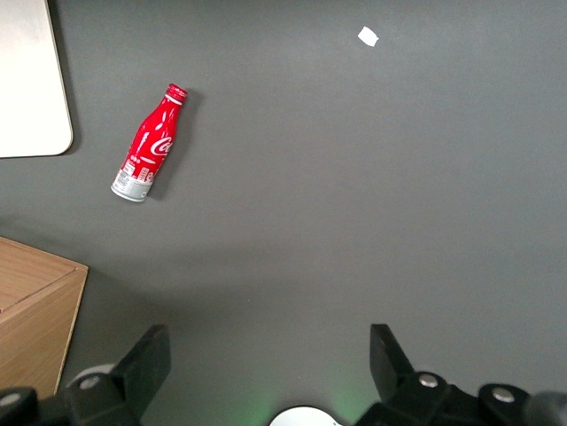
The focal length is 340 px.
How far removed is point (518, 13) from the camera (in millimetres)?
505

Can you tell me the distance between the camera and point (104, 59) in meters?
0.521

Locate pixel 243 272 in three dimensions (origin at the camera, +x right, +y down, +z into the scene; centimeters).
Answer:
(-7.7, 10.2, 59.4)

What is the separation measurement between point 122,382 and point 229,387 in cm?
60.8

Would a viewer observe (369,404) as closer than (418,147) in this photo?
No

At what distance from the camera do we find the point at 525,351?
0.627 metres

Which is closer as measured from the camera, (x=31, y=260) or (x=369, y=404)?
(x=31, y=260)

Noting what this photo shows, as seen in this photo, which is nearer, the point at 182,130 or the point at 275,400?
the point at 182,130

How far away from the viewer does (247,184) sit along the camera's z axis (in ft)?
1.847

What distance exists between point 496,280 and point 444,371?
0.197 m

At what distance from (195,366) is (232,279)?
189 mm

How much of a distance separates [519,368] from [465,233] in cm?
29.4

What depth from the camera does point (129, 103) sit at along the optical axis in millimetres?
535

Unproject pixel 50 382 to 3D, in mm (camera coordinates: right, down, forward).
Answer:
(-418, 298, 595)

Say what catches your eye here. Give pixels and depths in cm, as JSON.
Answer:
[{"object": "tray", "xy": [31, 80], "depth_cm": 52.7}, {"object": "bottle", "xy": [149, 146], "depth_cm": 50.8}]

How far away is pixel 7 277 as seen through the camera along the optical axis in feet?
1.569

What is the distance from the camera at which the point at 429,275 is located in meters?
0.596

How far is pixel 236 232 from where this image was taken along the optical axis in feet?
1.901
